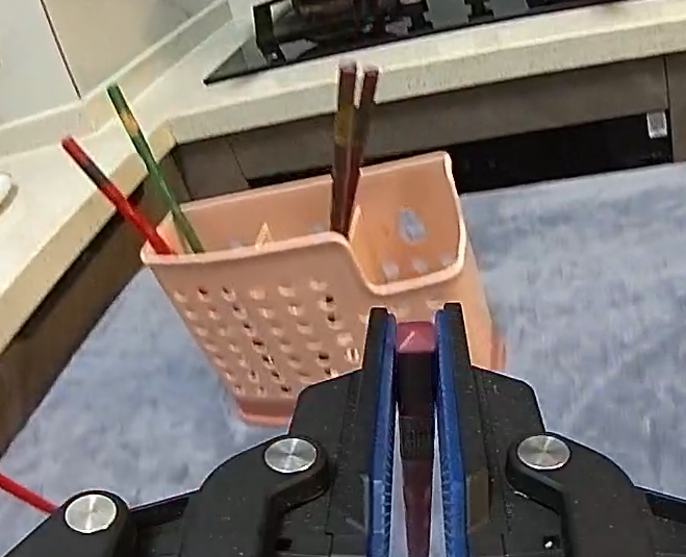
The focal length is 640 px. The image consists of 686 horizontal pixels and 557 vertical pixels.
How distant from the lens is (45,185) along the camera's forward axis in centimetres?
79.8

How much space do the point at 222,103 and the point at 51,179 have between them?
10.20 inches

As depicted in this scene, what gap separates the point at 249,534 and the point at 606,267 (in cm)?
42.6

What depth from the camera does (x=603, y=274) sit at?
43.7 cm

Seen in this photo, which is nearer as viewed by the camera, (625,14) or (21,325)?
(21,325)

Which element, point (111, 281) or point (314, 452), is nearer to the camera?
point (314, 452)

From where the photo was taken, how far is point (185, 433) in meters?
0.45

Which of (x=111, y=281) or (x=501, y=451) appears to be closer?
(x=501, y=451)

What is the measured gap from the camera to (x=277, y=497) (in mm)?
76

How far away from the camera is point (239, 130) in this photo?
858 millimetres

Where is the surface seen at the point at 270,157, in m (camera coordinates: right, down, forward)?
(-0.103, -0.166, 0.885)

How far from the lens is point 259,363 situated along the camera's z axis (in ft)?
1.32

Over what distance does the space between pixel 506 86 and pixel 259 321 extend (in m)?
0.52

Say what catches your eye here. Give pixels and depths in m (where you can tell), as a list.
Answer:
- dark red chopstick (415, 339)
- pink perforated basket (300, 303): 0.355 m

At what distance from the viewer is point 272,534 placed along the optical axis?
0.07 metres

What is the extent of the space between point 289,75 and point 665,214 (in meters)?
0.56

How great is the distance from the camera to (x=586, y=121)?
0.75 metres

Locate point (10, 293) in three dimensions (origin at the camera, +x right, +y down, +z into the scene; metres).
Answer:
(-0.334, 0.026, 0.590)
